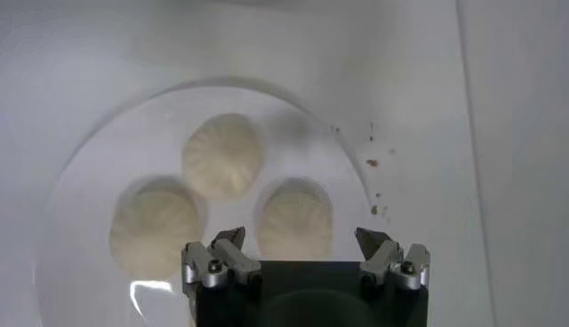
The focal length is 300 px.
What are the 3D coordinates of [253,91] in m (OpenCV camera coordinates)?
(-0.035, -0.078, 0.306)

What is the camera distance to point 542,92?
1.385 feet

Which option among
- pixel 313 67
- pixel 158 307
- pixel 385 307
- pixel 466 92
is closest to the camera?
pixel 385 307

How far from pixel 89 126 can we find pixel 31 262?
135 mm

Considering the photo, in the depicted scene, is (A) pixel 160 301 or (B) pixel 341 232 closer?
(A) pixel 160 301

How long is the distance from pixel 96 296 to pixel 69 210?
0.273 ft

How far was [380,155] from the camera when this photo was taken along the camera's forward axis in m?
0.358

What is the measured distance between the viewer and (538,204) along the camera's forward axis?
39.4 cm

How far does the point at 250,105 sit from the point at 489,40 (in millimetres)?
360

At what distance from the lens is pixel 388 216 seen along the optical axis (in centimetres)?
34.9

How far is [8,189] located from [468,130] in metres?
0.521

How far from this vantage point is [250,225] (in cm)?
30.9

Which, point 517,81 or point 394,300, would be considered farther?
point 517,81

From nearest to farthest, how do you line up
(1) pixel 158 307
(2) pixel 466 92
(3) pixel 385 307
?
(3) pixel 385 307 < (1) pixel 158 307 < (2) pixel 466 92

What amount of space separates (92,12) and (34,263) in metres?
0.256

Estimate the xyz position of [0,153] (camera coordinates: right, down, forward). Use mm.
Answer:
(-269, -13, 274)

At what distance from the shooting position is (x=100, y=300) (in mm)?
270

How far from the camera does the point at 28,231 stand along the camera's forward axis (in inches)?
10.63

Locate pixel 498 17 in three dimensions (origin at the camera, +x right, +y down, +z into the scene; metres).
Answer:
(0.305, -0.216, 0.423)

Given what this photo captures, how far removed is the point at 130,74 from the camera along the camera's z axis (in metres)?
0.309

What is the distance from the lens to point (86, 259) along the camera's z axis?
0.884 ft

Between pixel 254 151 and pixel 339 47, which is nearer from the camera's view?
pixel 254 151

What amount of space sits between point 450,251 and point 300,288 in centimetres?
30.1
